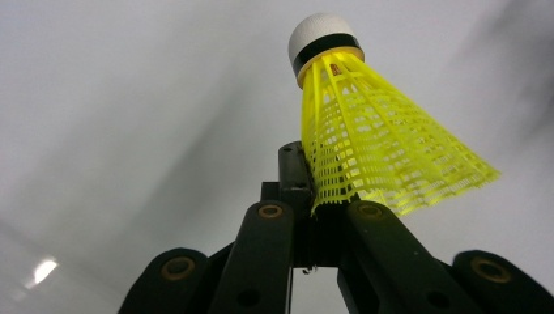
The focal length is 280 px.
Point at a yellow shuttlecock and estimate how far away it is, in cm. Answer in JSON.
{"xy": [386, 157], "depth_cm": 8.3}
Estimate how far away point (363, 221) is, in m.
0.071
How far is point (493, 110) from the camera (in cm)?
23.7
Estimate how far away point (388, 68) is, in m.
0.230
